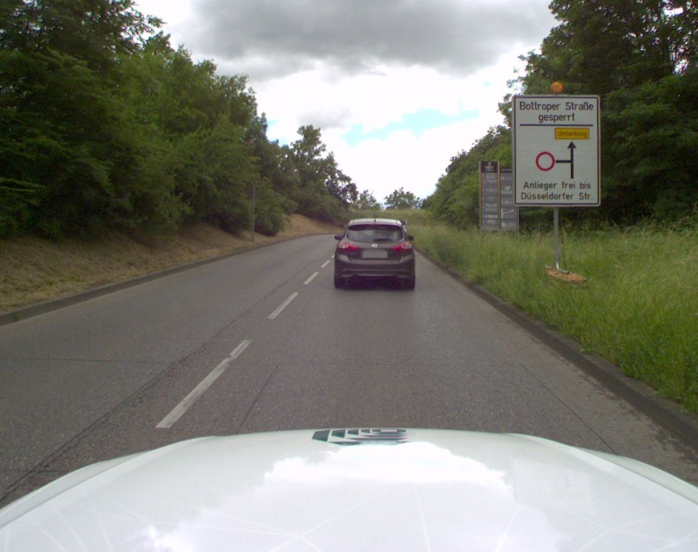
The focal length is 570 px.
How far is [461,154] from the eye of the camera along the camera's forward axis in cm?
3531

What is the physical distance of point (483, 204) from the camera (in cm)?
2083

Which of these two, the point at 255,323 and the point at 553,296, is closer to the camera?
the point at 553,296

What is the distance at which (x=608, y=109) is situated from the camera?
59.6 feet

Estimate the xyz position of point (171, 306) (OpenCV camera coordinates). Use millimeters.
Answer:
(-3059, 493, 10027)

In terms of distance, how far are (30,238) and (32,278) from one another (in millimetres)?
2510

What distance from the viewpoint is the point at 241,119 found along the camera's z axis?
27.4 metres

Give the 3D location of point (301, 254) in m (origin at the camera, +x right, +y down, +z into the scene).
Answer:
(-1.99, -0.94, 23.94)

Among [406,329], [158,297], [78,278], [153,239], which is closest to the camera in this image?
[406,329]

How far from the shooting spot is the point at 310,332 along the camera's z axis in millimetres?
7849

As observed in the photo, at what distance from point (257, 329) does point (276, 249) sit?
1912 centimetres

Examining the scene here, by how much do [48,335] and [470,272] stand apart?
9272mm

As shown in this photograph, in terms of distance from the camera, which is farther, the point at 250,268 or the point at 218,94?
the point at 218,94

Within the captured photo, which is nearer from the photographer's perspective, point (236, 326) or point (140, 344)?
point (140, 344)

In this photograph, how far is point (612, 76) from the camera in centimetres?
1797

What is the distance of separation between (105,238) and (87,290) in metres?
7.26

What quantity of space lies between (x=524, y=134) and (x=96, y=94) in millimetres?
9893

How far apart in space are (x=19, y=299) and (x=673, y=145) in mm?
18121

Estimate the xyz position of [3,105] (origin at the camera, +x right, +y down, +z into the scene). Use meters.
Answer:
(-8.05, -3.92, 13.03)

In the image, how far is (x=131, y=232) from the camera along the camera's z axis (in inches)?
771

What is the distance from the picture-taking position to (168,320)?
861 cm

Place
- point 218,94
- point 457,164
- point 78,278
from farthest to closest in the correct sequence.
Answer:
point 457,164
point 218,94
point 78,278

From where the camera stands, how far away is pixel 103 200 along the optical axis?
15999 millimetres
